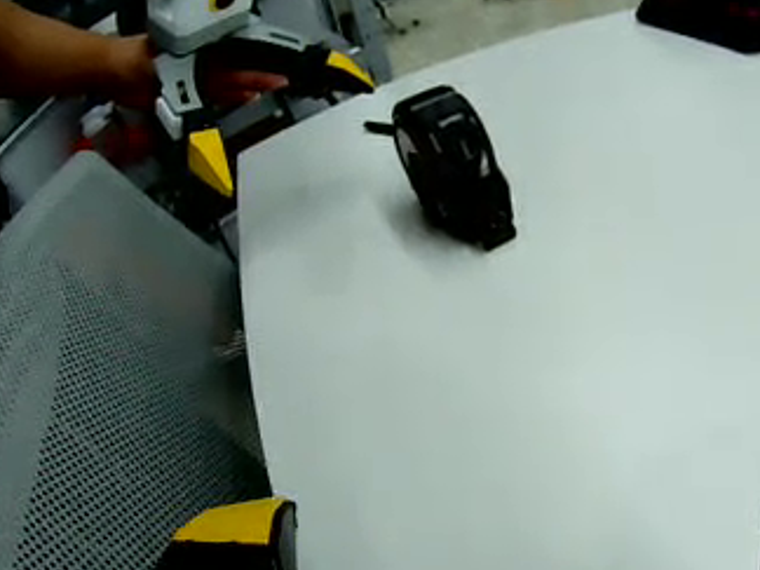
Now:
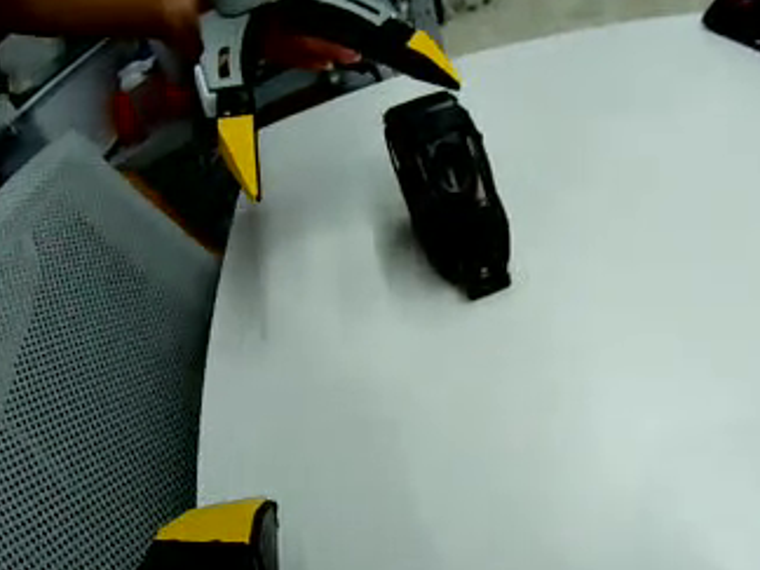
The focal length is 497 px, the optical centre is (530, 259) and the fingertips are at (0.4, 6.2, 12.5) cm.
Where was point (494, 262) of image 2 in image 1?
[500, 219]
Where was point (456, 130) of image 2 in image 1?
[460, 111]
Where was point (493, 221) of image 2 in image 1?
[497, 186]
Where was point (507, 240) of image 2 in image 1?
[509, 202]
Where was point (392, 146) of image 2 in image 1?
[403, 131]
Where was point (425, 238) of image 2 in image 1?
[435, 209]
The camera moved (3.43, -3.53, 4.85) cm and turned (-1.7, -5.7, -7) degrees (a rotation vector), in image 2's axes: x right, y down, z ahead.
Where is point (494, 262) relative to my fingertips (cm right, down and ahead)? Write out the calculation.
Match in image 1: (500, 219)
Lens distortion: small
With the camera's turn undone = (500, 219) rotated by (1.7, 5.7, 7) degrees = (555, 204)
Disparity in x = 555 - 494 = 61 px
Pixels from centre = 555 - 530 = 25 px
Depth = (focal length * move right - pixels from centre * move ahead) / disparity = (497 * 3.43 - 25 * 4.85) / 61 = (1704.71 - 121.25) / 61 = 1583.46 / 61 = 26.0 cm
Right of the camera = (x - centre x) * depth / focal length = (494 - 530) * 26.0 / 497 = -1.9 cm
Down from the camera = (y - centre y) * depth / focal length = (262 - 259) * 26.0 / 497 = 0.2 cm
Offset = (right, down, depth) - fingertips = (-1.9, 0.2, 26.0) - (0.4, 6.2, 12.5) = (-2.3, -6.0, 13.5) cm
Between the fingers? no
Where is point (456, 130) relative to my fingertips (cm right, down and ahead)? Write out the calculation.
Match in image 1: (460, 111)
Lens distortion: small
With the camera's turn undone = (460, 111) rotated by (1.7, 5.7, 7) degrees = (529, 91)
Disparity in x = 529 - 456 = 73 px
Pixels from centre = 529 - 530 = -1 px
Depth = (focal length * move right - pixels from centre * move ahead) / disparity = (497 * 3.43 - (-1) * 4.85) / 73 = (1704.71 - (-4.85)) / 73 = 1709.56 / 73 = 23.4 cm
Right of the camera ~ -3.6 cm
Down from the camera ~ -6.3 cm
Offset = (right, down, depth) - fingertips = (-3.6, -6.3, 23.4) - (0.4, 6.2, 12.5) = (-4.0, -12.5, 10.9) cm
Between the fingers? no
